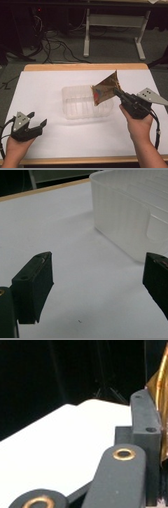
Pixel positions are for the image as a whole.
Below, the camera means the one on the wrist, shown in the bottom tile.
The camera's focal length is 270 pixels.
Measure the straight-line distance from the surface at x=136, y=435 to the surface at x=90, y=348.
A: 5.0 ft
B: 9.3 ft
Answer: A
What's the additional depth of the surface at x=90, y=348 compared with the surface at x=28, y=375?
A: 0.2 ft
B: 0.1 ft
C: 0.3 ft
D: 0.7 ft
Answer: D
What distance separates the surface at x=150, y=349 from the camera?
A: 2.3 ft
B: 4.5 ft
C: 1.1 ft
Answer: B
Depth to the surface at x=38, y=372, please.
A: 7.5 ft
B: 4.5 ft
Answer: B
